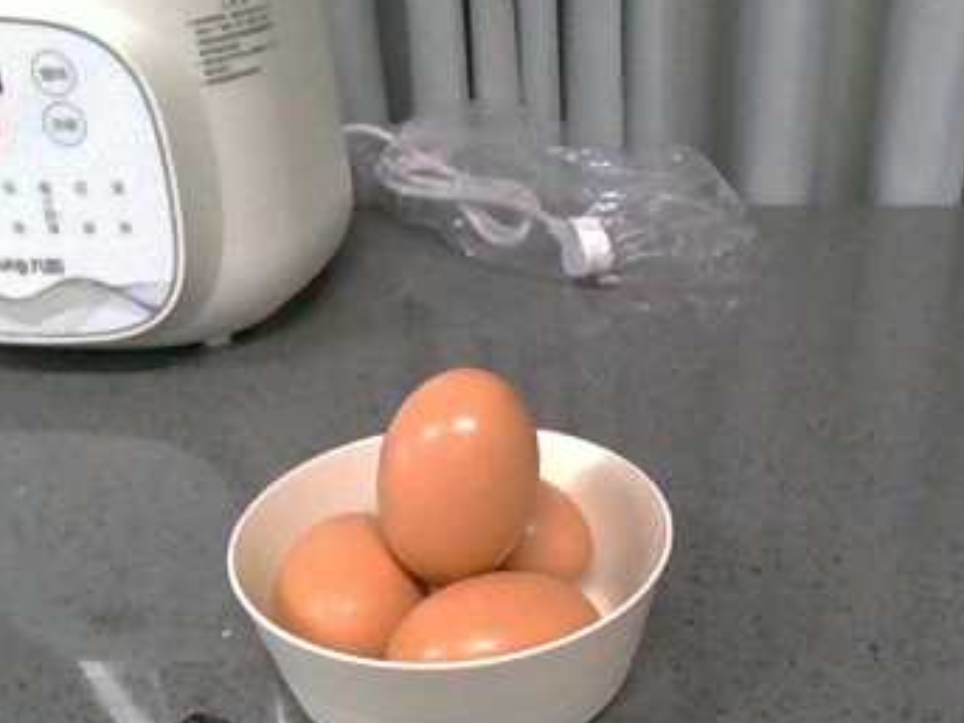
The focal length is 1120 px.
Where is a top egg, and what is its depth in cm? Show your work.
Pixel: (459, 445)
Endpoints: (458, 369), (458, 578)
Span in pixels = 578 - 369 = 209 px
Actual span ≈ 5.4 cm
Distance from the camera = focal length × actual span / span in pixels = 1120 × 5.4 / 209 = 28.9 cm
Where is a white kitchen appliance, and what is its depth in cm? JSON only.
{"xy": [71, 94], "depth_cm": 42.2}
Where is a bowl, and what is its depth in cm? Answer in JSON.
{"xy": [479, 713], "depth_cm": 26.3}
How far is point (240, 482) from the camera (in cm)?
41.3
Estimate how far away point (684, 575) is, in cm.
36.1
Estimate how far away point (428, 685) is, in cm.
25.4
